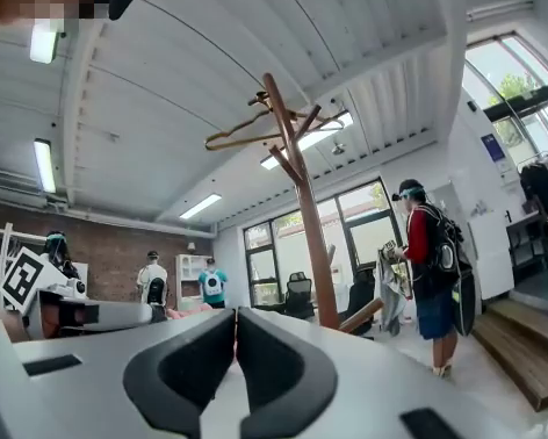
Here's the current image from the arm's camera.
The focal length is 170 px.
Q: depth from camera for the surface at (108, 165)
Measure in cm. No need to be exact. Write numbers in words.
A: One hundred eighty-seven centimetres
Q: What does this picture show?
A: It shows a gripper's view of a large room with a wooden coat stand and several people, one of whom is holding some cloth.
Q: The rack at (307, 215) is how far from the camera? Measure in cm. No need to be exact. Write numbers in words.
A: Thirty-four centimetres
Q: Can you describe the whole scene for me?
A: This is a wide-angle view of a bright room with a white ribbed ceiling, a brick wall and large windows. A wooden coat stand with hangers rises in the middle, and several people wearing backpacks stand around the room. The dark fingers of a gripper show at the bottom of the view.
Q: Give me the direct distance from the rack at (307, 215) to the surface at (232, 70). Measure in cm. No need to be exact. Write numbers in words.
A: One hundred seventy-five centimetres
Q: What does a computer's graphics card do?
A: It produces the images that are shown on the screen.
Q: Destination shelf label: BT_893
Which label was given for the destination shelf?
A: BT_893
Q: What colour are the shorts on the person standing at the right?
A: The shorts are blue.
